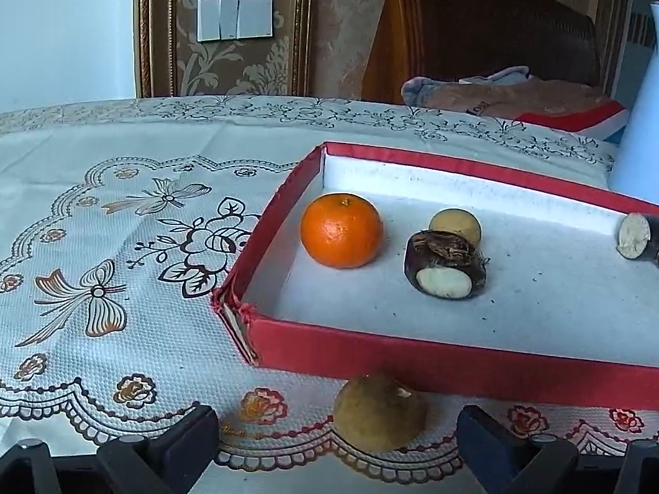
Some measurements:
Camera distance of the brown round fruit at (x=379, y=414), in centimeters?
That's 14.9 cm.
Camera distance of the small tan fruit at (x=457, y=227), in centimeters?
That's 25.4 cm.
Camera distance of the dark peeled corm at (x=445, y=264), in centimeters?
That's 21.9 cm.
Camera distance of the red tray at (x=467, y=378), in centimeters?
That's 17.3 cm.
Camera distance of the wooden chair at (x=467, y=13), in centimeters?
That's 118.7 cm.
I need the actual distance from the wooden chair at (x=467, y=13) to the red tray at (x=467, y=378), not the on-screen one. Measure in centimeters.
My estimate is 140.5 cm.
